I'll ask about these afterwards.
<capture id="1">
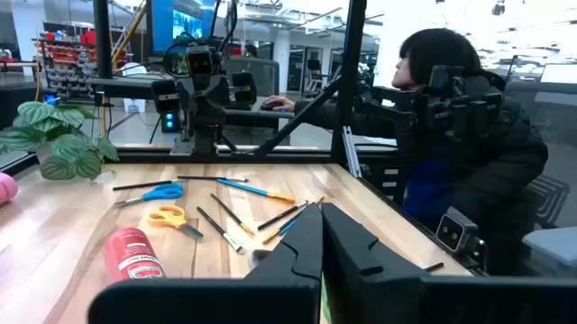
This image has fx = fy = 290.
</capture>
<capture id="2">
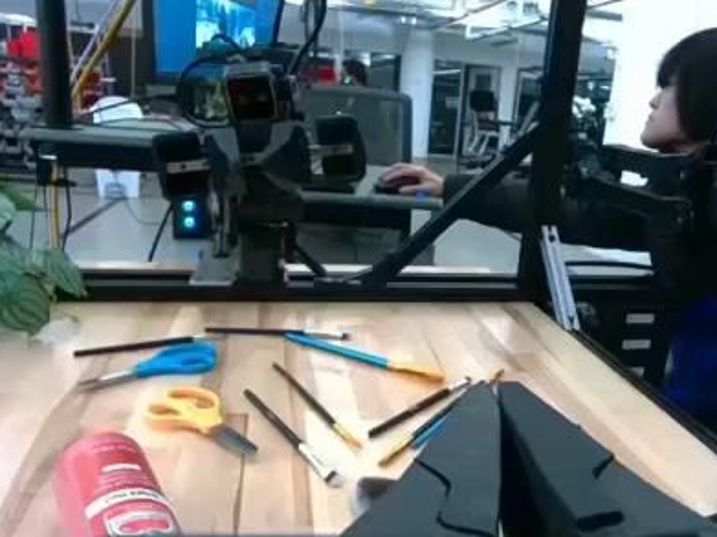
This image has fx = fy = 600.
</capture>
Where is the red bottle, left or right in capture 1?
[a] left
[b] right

[a] left

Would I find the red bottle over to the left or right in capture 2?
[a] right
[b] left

[b] left

